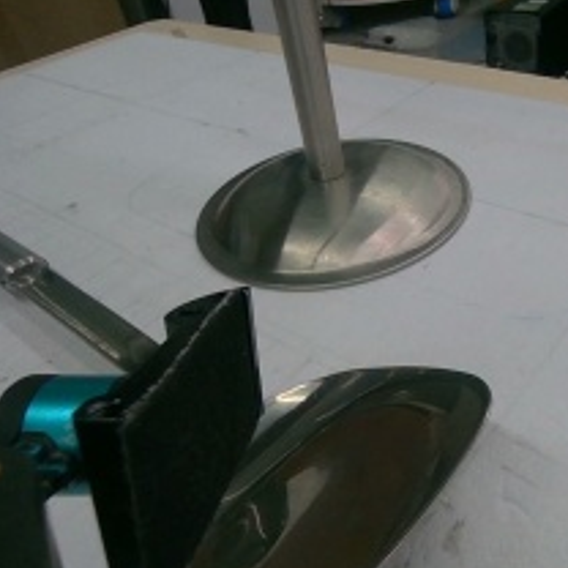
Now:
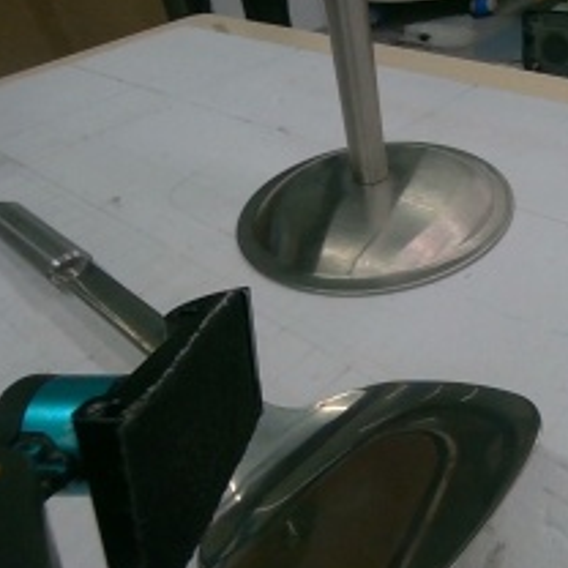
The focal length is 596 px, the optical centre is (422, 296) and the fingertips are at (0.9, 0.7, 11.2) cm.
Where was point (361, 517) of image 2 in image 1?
[322, 502]
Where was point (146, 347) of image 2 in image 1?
[105, 349]
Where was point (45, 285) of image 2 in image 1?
out of view
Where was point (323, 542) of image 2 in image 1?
[283, 528]
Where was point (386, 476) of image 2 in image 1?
[346, 461]
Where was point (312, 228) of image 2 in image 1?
[273, 226]
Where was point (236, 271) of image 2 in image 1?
[195, 271]
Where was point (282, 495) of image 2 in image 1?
[244, 484]
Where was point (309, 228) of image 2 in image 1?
[270, 226]
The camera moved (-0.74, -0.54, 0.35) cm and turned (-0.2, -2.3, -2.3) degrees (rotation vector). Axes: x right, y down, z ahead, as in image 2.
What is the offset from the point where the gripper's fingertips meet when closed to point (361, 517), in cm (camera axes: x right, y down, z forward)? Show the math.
In image 1: (322, 502)
Lens distortion: small
With the camera's turn undone = (322, 502) rotated by (0.2, 2.3, 2.3) degrees = (338, 495)
Disparity in x = 338 − 361 = -23 px
Pixels from centre = 338 − 422 = -84 px
Depth = (focal length × move right − pixels from centre × move ahead) / disparity = (596 × (-0.74) − (-84) × 0.35) / (-23) = (-441.04 − (-29.4)) / (-23) = -411.64 / (-23) = 17.9 cm
Right of the camera = (x − centre x) × depth / focal length = (361 − 422) × 17.9 / 596 = -1.8 cm
Down from the camera = (y − centre y) × depth / focal length = (517 − 296) × 17.9 / 596 = 6.6 cm
Offset = (right, down, depth) − fingertips = (-1.8, 6.6, 17.9) − (0.9, 0.7, 11.2) = (-2.7, 5.9, 6.7) cm
Between the fingers? no
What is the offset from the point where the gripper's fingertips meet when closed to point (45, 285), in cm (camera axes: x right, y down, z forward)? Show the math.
In image 1: out of view, so can't triangulate
Depth by eye ≈ 29.1 cm
Right of the camera ≈ -18.6 cm
Down from the camera ≈ -0.6 cm
Offset = (right, down, depth) − fingertips = (-18.6, -0.6, 29.1) − (0.9, 0.7, 11.2) = (-19.5, -1.3, 17.9) cm
Between the fingers? no
